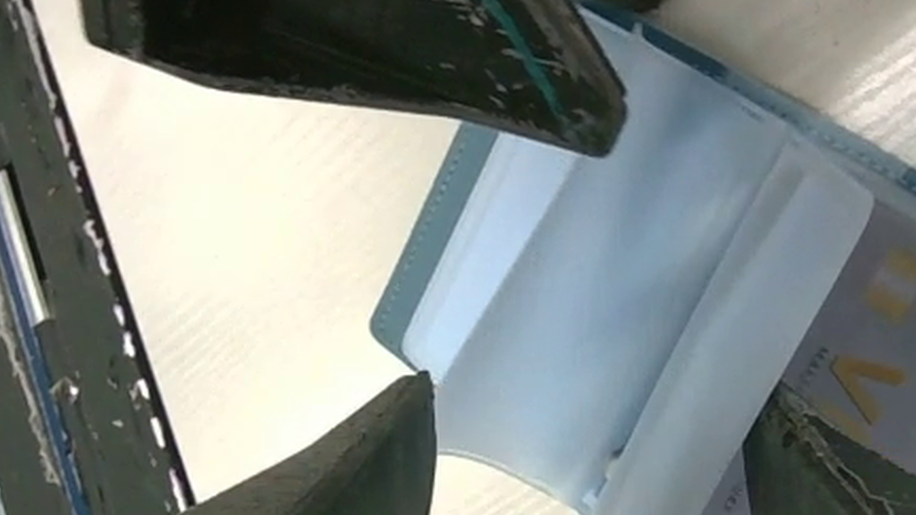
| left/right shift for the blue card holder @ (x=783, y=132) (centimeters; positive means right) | 3.8 |
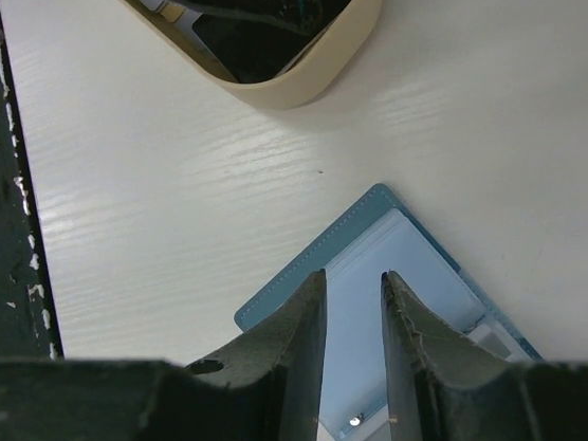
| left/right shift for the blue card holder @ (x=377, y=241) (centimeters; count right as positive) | 1.1 |
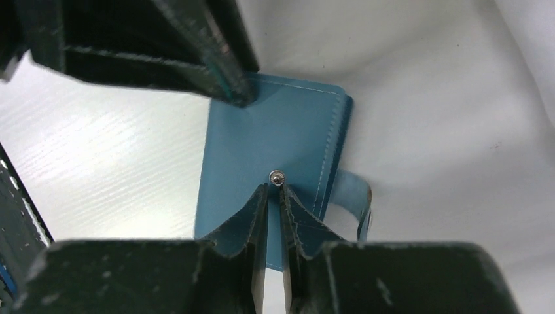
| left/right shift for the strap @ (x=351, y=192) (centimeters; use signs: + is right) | 4.6 |
